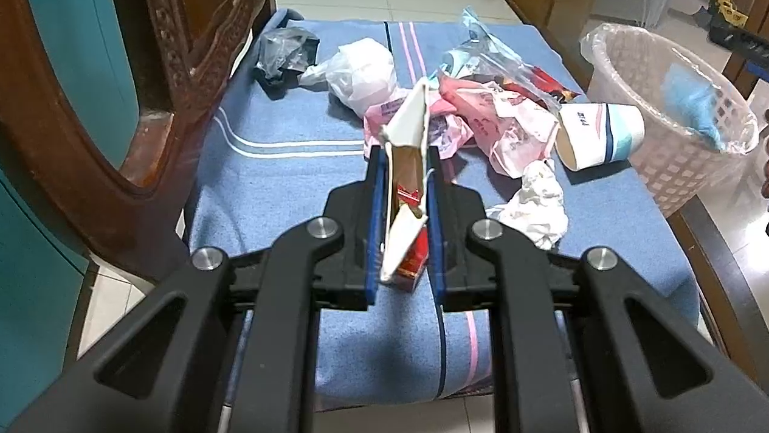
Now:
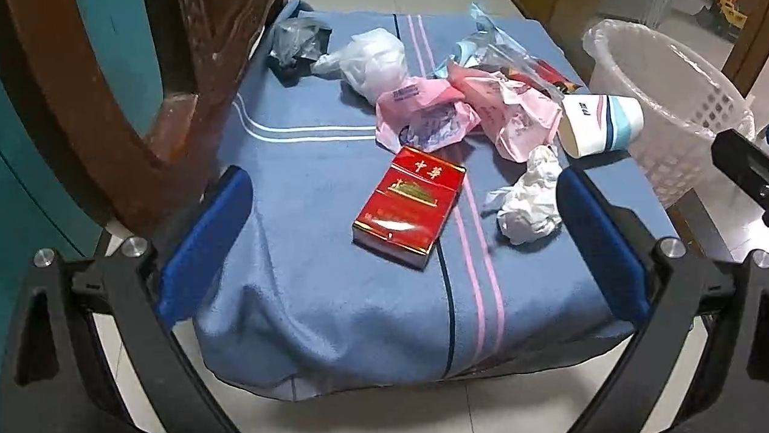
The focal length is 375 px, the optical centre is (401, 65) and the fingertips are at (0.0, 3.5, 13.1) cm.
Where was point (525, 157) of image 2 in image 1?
[520, 173]
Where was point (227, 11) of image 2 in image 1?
[207, 23]
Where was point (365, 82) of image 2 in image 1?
[352, 95]
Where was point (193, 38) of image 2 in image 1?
[167, 53]
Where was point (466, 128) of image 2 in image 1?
[458, 142]
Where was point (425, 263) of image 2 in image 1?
[415, 284]
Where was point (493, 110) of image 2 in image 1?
[486, 123]
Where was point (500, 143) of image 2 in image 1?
[494, 157]
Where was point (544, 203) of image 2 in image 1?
[539, 222]
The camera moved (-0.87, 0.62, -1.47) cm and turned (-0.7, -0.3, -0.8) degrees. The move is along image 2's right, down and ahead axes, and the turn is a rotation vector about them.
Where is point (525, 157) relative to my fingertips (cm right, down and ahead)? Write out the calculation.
In image 1: (520, 173)
Lens distortion: too large to triangulate
Depth ≈ 29.2 cm
Right of the camera ≈ 10.3 cm
Down from the camera ≈ 7.6 cm
Offset = (right, down, depth) - fingertips = (10.3, 7.6, 29.2) - (0.0, 3.5, 13.1) = (10.3, 4.1, 16.1) cm
Between the fingers? no
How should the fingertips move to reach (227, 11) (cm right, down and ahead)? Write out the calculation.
In image 1: (207, 23)
Lens distortion: too large to triangulate
Depth ≈ 28.2 cm
Right of the camera ≈ -14.3 cm
Down from the camera ≈ -4.4 cm
Offset = (right, down, depth) - fingertips = (-14.3, -4.4, 28.2) - (0.0, 3.5, 13.1) = (-14.3, -7.9, 15.1) cm
Between the fingers? no
